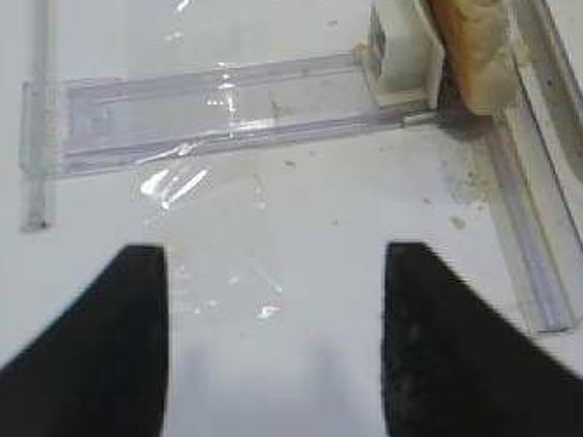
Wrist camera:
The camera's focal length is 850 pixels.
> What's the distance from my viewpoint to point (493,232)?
30.1 centimeters
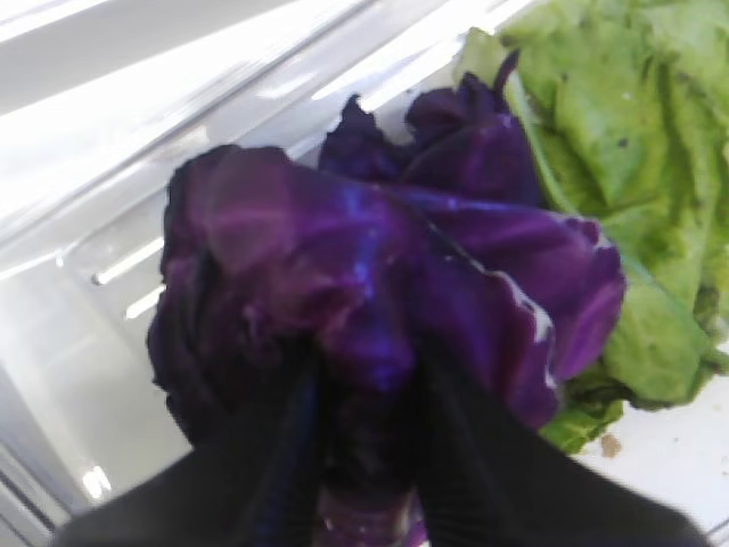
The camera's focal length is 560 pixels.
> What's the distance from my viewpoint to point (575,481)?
6.5 centimeters
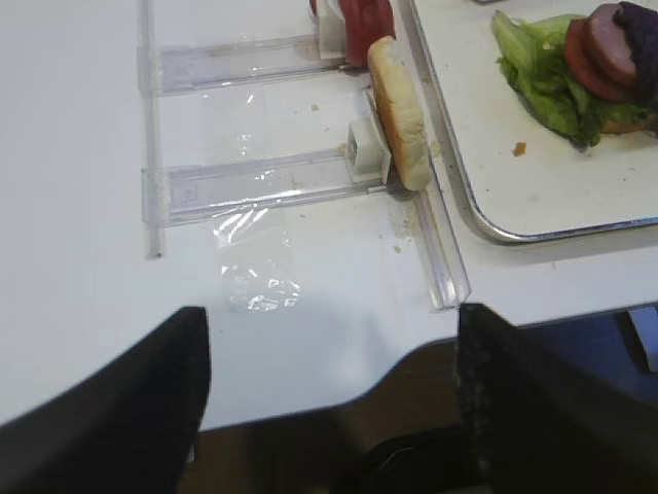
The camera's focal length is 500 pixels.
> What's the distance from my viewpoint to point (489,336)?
9.8 centimeters
